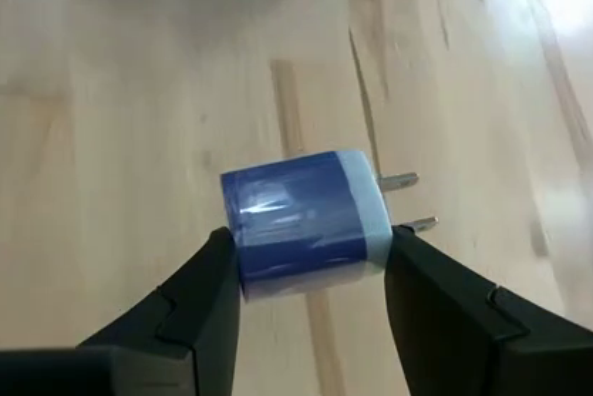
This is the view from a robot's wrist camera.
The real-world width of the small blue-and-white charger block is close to 3.3 cm.
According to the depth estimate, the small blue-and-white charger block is 10.1 cm from the camera.
